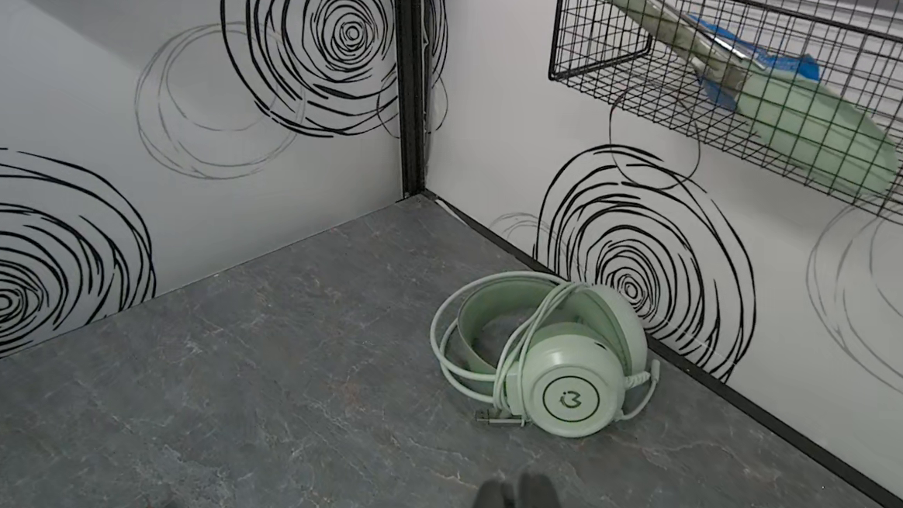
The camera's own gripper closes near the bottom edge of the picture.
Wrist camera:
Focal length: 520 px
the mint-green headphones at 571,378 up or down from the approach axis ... down
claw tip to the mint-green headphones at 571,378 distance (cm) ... 38.4
